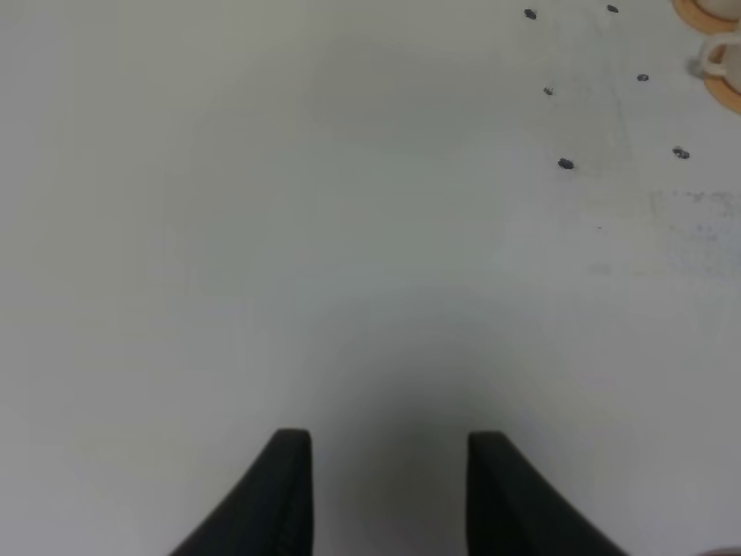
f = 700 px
The handle — how far ahead of the fingertips along the approach axis?
Answer: 34.8 cm
how to center the jaws on the handle? left or right, up or down, how much
Answer: right by 20.9 cm and up by 4.3 cm
